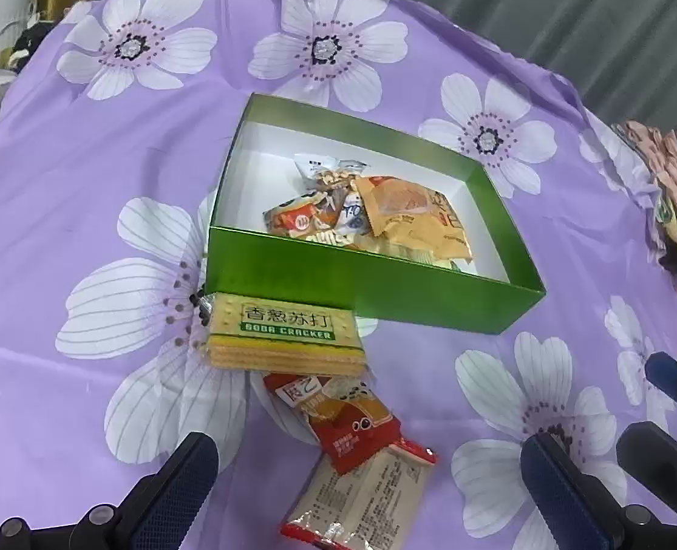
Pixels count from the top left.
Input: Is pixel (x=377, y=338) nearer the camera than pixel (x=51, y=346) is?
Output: Nope.
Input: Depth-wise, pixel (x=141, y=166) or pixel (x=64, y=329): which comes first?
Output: Pixel (x=64, y=329).
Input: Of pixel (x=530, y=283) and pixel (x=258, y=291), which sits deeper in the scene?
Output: Pixel (x=530, y=283).
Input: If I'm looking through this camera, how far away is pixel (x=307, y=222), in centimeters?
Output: Approx. 26.6 cm.
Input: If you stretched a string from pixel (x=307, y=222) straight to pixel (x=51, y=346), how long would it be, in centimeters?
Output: Approx. 19.9 cm.
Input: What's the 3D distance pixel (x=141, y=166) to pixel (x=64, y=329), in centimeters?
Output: Approx. 17.1 cm.
